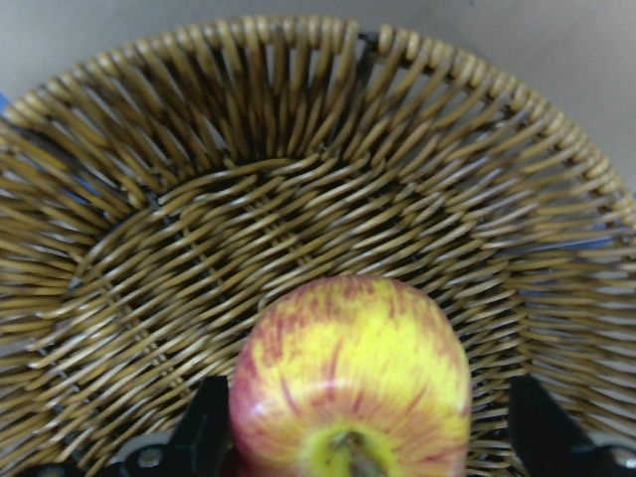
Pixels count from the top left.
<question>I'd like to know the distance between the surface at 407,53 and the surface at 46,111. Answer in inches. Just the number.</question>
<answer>3.9</answer>
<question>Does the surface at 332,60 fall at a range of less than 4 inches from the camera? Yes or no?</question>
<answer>No</answer>
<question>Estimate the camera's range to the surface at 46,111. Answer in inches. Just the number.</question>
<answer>4.8</answer>
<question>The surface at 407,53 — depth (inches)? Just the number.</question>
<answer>4.9</answer>
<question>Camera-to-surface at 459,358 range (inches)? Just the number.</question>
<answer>4.7</answer>
